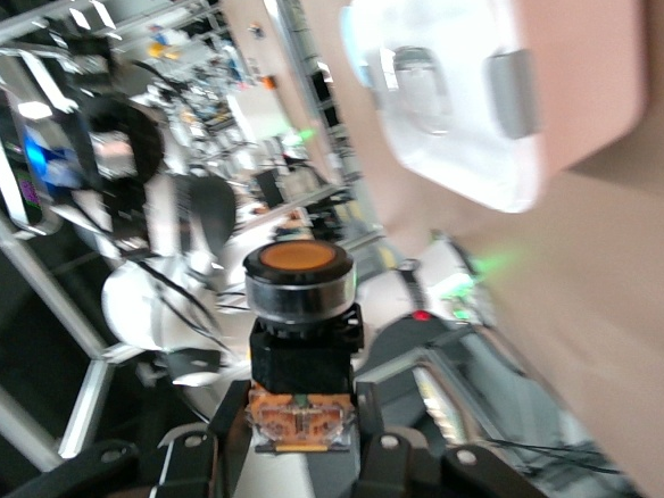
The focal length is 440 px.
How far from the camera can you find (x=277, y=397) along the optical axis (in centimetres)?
14.6

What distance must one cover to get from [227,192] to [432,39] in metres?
0.236

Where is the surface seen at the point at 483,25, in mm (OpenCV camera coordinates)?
(114, -168, 327)

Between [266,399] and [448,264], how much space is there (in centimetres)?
91.9

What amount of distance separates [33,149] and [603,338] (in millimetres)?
710

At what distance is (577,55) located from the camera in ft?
1.138

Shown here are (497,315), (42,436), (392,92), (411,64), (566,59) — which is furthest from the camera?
(42,436)

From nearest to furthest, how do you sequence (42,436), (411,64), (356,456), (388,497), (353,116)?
(388,497) → (356,456) → (411,64) → (42,436) → (353,116)

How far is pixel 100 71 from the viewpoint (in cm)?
31.6

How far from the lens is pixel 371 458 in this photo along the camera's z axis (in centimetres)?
11.0

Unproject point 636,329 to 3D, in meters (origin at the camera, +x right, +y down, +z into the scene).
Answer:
(0.384, 0.101, 0.548)

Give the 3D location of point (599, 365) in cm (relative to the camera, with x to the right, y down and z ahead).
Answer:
(40.9, 17.8, 66.4)

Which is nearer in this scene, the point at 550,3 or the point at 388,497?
the point at 388,497

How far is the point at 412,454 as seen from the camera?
114mm

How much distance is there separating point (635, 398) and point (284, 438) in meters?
0.662

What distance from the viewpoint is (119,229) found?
0.343m

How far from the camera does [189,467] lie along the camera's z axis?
107mm

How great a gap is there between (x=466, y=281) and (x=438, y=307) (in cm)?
9.4

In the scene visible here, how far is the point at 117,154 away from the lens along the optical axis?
0.316 metres

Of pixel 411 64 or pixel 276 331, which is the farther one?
pixel 411 64

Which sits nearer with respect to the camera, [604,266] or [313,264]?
[313,264]

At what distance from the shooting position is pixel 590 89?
36.4 cm

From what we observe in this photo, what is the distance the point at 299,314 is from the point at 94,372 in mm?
1701
